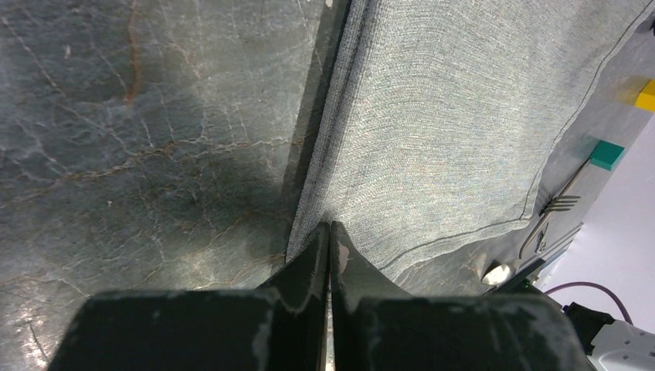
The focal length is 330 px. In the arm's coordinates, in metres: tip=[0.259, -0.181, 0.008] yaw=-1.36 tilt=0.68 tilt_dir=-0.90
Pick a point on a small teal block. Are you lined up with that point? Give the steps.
Small teal block: at (608, 152)
Going straight down, the gripper lands at: (326, 226)
Error right in the image ≈ 0.421 m
Error up in the image ≈ -0.097 m (as if seen from straight overhead; perspective puts the point's pixel above the landing spot)
Image right, in the arm's axes = (cos(yaw), sin(yaw)) = (cos(-1.36), sin(-1.36)) = (0.209, -0.978)
Image up, in the arm's axes = (-sin(yaw), cos(yaw)) = (0.978, 0.209)
Move = error right × image right + error up × image up = 0.421 × (0.209, -0.978) + (-0.097) × (0.978, 0.209) = (-0.007, -0.432) m
New position = tip + move = (0.259, -0.181) + (-0.007, -0.432) = (0.252, -0.613) m
Distance to move = √((-0.007)² + (-0.432)²) = 0.432 m
Lined up (within 0.02 m)? 0.432 ≥ 0.02, so no
